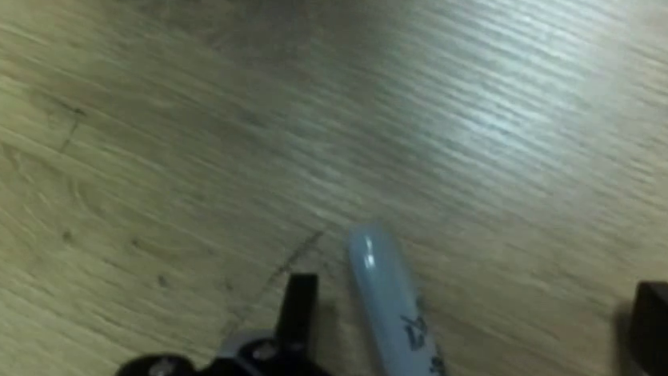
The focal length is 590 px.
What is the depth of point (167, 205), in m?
0.183
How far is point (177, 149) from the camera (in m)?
0.184
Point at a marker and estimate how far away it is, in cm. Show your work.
Location: (402, 326)
Edge pixels: (372, 338), (424, 320)
Span in pixels = sqrt((424 - 372)^2 + (338 - 320)^2) = 55 px
Real span ≈ 1.5 cm
Depth = focal length * real span / span in pixels = 590 * 1.5 / 55 = 16.1 cm
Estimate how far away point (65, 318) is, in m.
0.183
